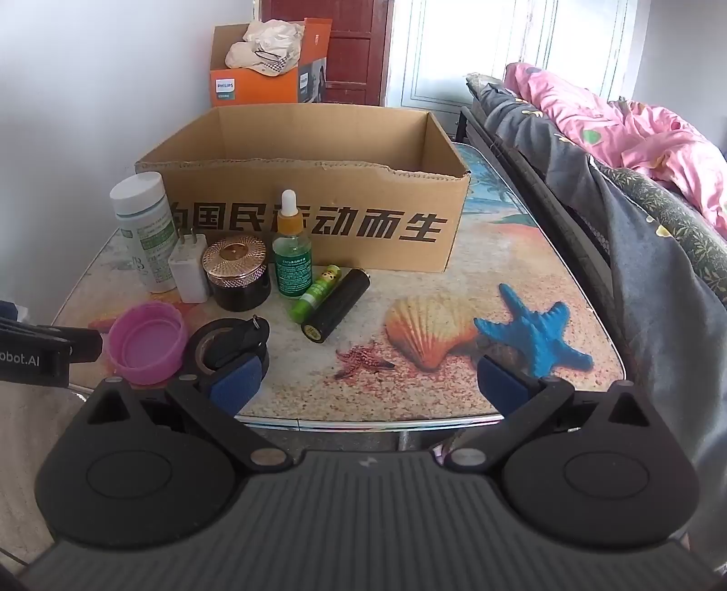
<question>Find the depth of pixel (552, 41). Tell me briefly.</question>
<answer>Looks like 1.48 m.</answer>
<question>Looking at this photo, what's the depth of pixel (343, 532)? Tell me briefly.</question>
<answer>It's about 0.04 m away.</answer>
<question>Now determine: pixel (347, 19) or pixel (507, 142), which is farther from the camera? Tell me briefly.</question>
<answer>Pixel (347, 19), I'd say.</answer>
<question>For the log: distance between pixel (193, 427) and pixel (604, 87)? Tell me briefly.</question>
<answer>About 2.58 m.</answer>
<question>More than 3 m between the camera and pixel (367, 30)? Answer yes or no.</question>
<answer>no</answer>
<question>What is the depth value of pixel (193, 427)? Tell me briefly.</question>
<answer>It's about 0.07 m away.</answer>
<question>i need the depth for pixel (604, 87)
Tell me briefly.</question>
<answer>Roughly 1.59 m from the viewpoint.</answer>
